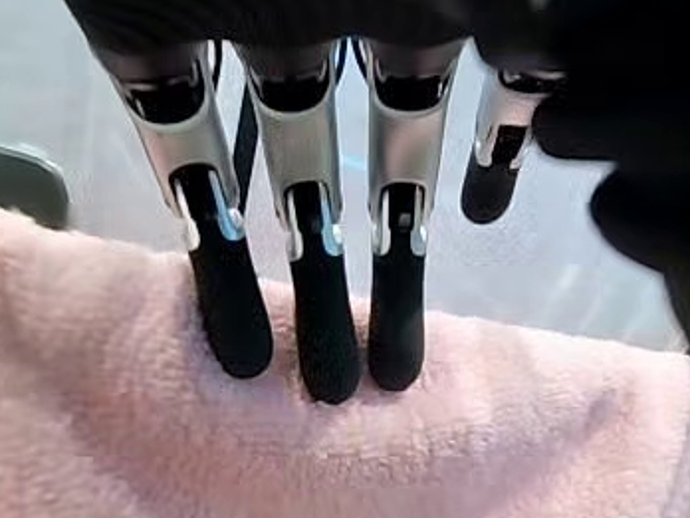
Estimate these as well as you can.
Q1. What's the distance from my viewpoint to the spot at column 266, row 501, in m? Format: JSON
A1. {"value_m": 0.171}

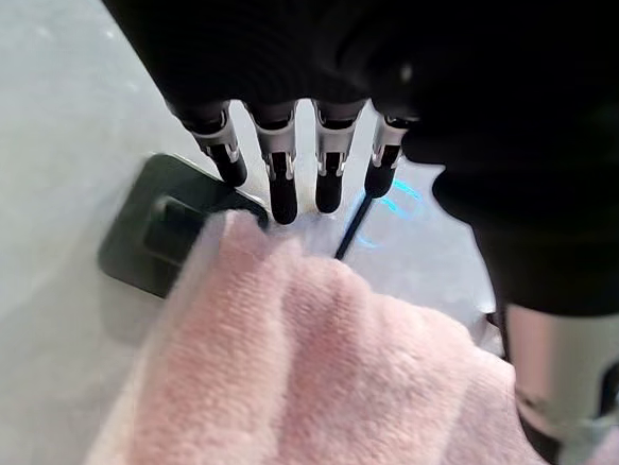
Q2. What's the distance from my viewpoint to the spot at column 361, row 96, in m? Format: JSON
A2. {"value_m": 0.088}

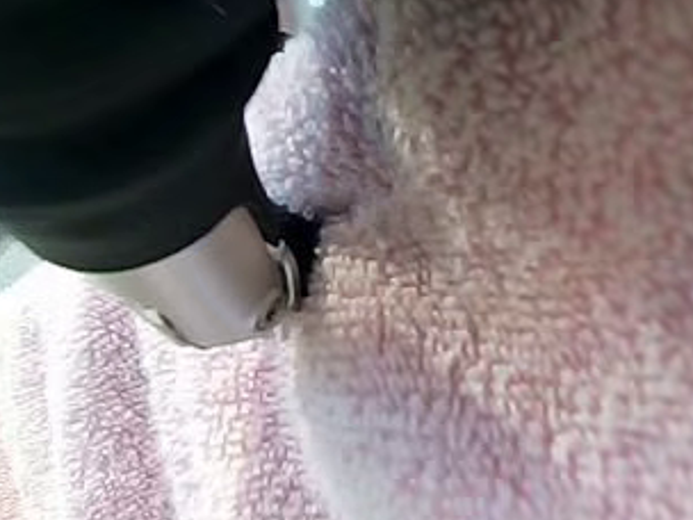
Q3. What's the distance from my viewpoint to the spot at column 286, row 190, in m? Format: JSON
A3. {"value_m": 0.108}

